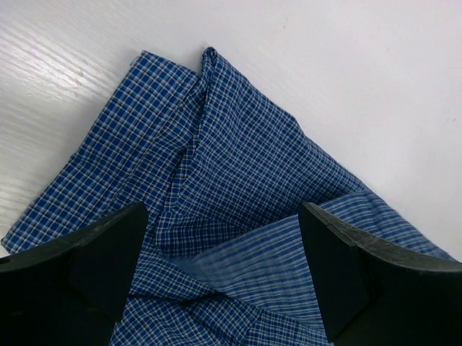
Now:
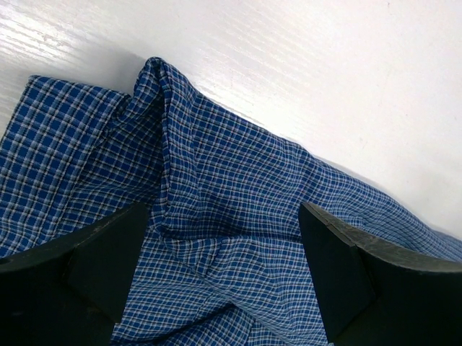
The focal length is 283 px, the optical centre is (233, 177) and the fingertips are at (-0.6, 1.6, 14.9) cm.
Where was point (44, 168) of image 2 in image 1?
[125, 138]
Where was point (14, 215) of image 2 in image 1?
[87, 181]
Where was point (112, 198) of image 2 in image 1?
[163, 173]
